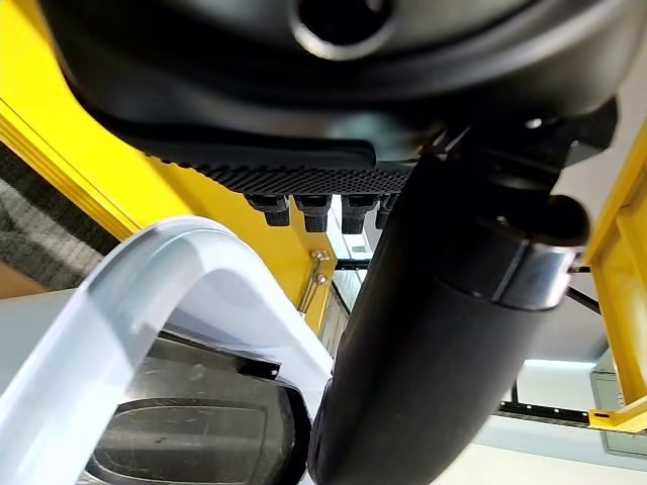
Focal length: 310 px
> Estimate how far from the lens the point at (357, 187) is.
Depth: 8.9 cm.
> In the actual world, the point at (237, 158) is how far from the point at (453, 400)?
About 7.3 cm apart.
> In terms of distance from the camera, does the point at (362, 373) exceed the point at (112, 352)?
no
